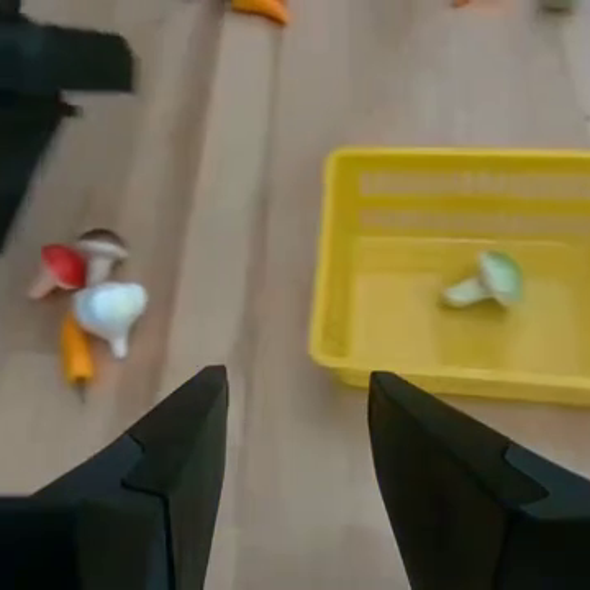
How big is the sideways gap from the hand to the small red mushroom located at column 63, row 269, and which way?
Options: left by 11.6 cm | right by 11.6 cm
-> left by 11.6 cm
how far forward along the gripper's axis is the small red mushroom located at column 63, row 269 relative to the finger tips
Options: 9.3 cm | 18.5 cm
-> 18.5 cm
